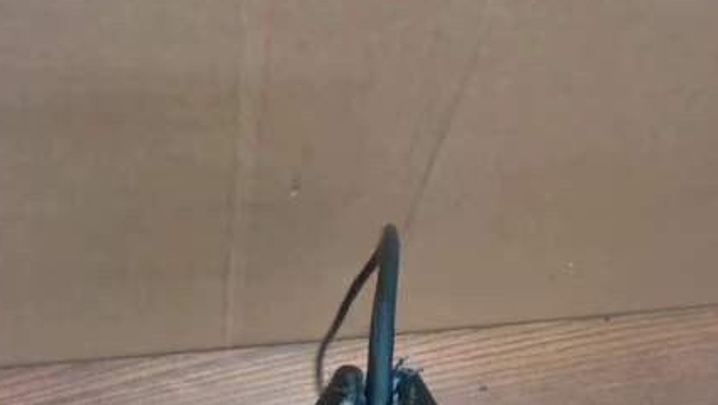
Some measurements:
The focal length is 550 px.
Q1. Measure how far the point at (x=320, y=178) and the point at (x=342, y=29) are from each other. I need it in centimetres. Digits only.
A1. 11.9

Q2. Measure how far the point at (x=669, y=9) and the point at (x=104, y=375) are from each other. I need it in centimetres. Digits only.
A2. 54.3

Q3. Measure how far the point at (x=195, y=55) and the point at (x=442, y=107) are from each other. I need it in centimetres. Digits only.
A3. 15.8

Q4. For this image, determine the depth of the point at (x=442, y=107). I need it in centimetres. Digits only.
A4. 36.4

Q5. Give the depth of the point at (x=342, y=29) relative to the camera. I need it in centimetres. Digits only.
A5. 30.9

